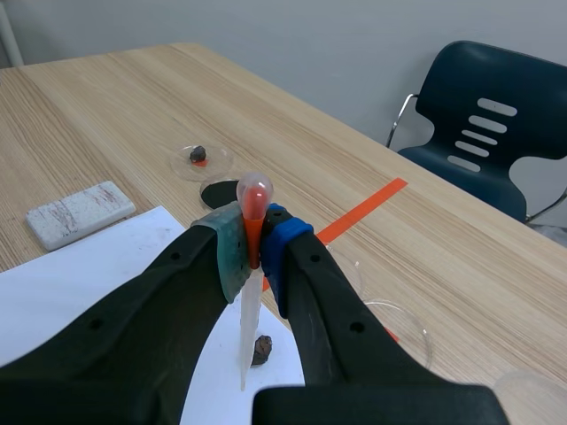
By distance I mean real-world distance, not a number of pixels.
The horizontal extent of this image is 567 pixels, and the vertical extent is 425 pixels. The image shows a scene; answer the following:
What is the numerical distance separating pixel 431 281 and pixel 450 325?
0.188 feet

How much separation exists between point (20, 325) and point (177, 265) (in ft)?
1.045

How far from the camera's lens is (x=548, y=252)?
0.474 m

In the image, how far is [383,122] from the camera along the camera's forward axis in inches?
48.57

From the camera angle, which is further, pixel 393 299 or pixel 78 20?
pixel 78 20

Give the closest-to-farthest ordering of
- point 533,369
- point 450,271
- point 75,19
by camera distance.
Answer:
point 533,369, point 450,271, point 75,19

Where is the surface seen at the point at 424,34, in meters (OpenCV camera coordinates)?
(0.403, -0.522, 1.019)

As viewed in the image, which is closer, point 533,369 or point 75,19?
point 533,369

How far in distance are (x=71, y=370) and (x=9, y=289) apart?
14.28 inches

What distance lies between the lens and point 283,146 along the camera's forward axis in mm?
576

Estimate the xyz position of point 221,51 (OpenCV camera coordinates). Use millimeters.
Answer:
(-226, -534, 1157)

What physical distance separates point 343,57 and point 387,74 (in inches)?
6.11

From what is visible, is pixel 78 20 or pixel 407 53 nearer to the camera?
pixel 407 53

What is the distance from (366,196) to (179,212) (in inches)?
10.33

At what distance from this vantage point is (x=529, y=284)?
0.426 m

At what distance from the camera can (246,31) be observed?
1.099 metres

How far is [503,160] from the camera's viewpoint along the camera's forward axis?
110.0 centimetres

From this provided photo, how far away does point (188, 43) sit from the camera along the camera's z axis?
0.852 metres

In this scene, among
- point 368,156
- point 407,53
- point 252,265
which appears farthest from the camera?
point 407,53

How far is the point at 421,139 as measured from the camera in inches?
48.05

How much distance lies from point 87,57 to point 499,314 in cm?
85.6

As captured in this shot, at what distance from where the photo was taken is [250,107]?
2.157 ft

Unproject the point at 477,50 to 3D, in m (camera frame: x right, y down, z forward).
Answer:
(0.534, -0.452, 0.968)
